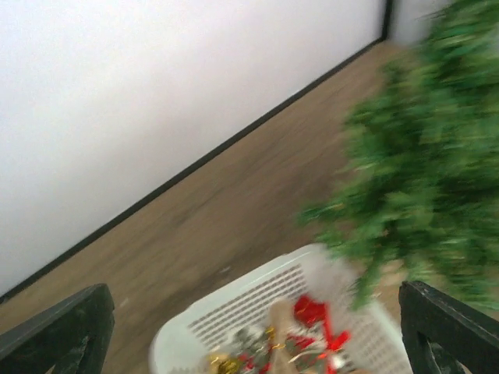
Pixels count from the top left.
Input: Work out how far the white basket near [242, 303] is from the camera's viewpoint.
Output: 405 millimeters
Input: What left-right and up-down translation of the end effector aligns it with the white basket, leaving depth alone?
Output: Left: 15 millimeters / down: 236 millimeters
